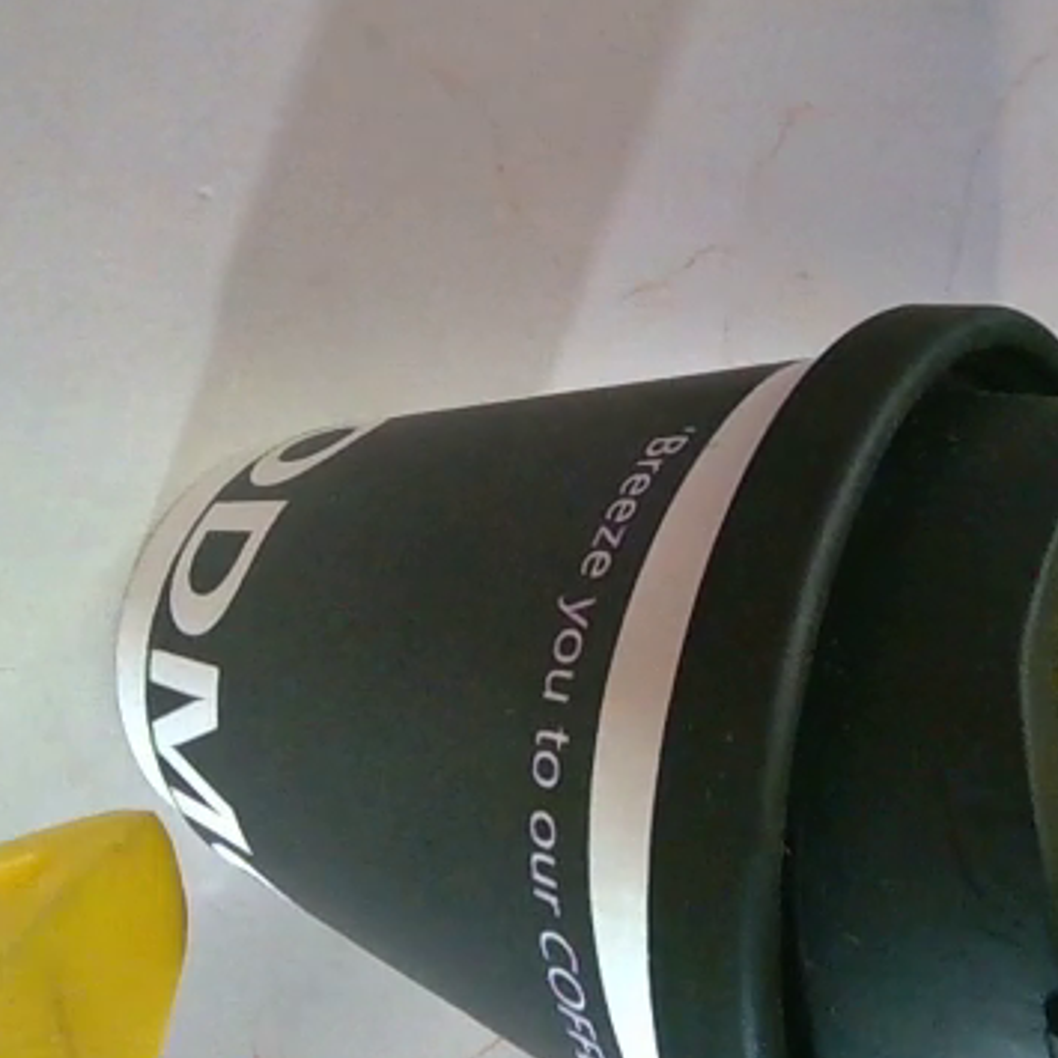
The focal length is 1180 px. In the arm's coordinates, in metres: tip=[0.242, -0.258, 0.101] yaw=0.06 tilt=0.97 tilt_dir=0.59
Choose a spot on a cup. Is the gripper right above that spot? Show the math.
Cup: at (618, 704)
Spot straight below the gripper: (608, 869)
Offset right in the picture ≈ -0.004 m
Offset up in the picture ≈ 0.014 m
Picture right, in the arm's axes = (cos(yaw), sin(yaw)) = (cos(0.06), sin(0.06)) = (0.998, 0.060)
Picture up, in the arm's axes = (-sin(yaw), cos(yaw)) = (-0.060, 0.998)
Move = offset right × picture right + offset up × picture up = -0.004 × (0.998, 0.060) + 0.014 × (-0.060, 0.998) = (-0.005, 0.014) m
Target = tip + move = (0.242, -0.258) + (-0.005, 0.014) = (0.237, -0.244) m
Distance to move = √((-0.005)² + 0.014²) = 0.015 m
Lined up (within 0.02 m)? 0.015 < 0.02, so yes
